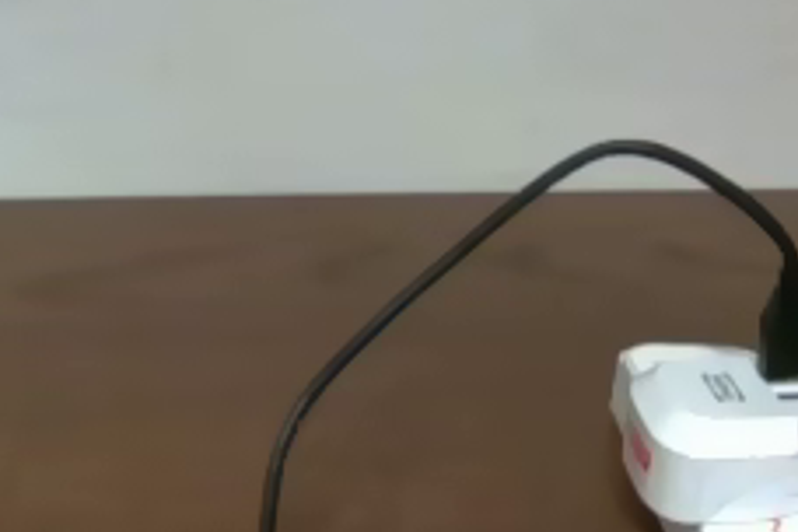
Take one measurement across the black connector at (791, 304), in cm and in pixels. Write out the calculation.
Actual span ≈ 3.5 cm
Endpoints: (791, 264), (791, 379)
Apparent span = 379 − 264 = 115 px
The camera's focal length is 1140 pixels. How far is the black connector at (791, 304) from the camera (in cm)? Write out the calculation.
Depth = focal length × actual span / apparent span = 1140 × 3.5 / 115 = 34.7 cm
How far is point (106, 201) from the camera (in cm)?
61.7
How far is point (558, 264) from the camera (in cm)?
53.8
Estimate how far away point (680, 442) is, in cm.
32.6
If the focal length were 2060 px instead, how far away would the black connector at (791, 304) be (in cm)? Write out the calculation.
Depth = focal length × actual span / apparent span = 2060 × 3.5 / 115 = 62.7 cm
